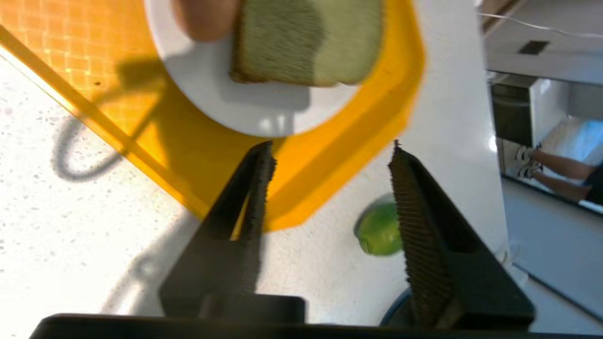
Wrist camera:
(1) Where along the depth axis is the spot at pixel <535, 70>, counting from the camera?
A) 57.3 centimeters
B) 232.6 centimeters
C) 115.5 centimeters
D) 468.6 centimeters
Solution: C
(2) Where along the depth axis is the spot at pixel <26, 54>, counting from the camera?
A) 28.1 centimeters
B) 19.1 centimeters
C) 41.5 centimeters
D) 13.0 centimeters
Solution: B
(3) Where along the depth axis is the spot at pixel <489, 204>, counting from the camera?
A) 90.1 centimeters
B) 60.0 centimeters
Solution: B
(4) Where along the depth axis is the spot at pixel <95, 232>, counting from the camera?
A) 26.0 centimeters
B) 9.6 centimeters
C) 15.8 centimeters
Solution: A
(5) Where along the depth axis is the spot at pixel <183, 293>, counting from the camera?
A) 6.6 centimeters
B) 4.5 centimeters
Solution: A
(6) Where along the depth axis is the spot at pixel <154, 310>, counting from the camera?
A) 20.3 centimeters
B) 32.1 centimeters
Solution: B
